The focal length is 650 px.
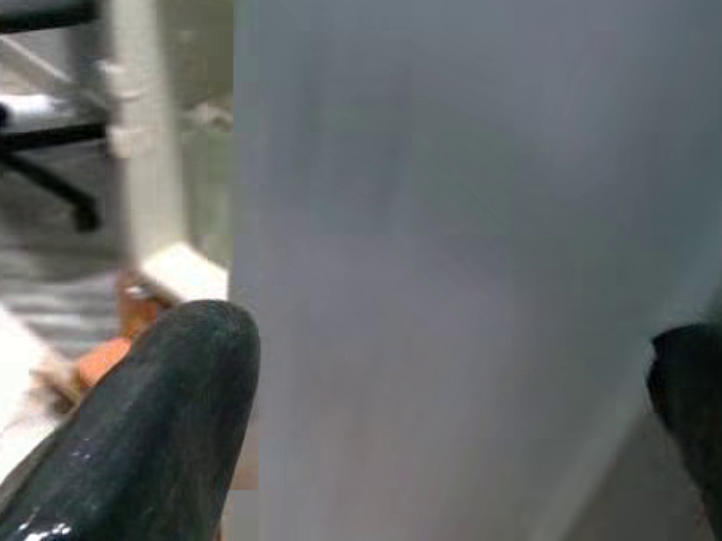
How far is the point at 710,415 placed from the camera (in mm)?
81

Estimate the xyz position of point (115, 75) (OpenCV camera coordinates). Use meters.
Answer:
(-0.281, -0.224, 0.782)

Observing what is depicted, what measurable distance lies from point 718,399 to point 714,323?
0.02 metres

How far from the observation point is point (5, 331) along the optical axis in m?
1.02

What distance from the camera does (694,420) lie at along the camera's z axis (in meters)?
0.08

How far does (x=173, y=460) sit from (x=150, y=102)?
824 millimetres

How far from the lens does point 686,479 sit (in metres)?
0.10

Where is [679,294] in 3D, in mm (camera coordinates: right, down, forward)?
(50, 4, 98)

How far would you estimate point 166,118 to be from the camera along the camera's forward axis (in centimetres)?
84.6

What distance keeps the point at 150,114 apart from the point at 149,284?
223 mm

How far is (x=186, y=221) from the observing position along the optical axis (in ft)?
3.02

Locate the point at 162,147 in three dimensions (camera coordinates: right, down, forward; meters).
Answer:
(-0.253, -0.157, 0.859)

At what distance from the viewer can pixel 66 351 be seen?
1005mm

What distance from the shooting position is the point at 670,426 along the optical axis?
0.303ft

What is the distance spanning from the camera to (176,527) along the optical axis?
0.07 metres

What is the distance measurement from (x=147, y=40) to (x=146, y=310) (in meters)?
0.36

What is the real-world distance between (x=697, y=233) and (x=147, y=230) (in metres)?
0.87
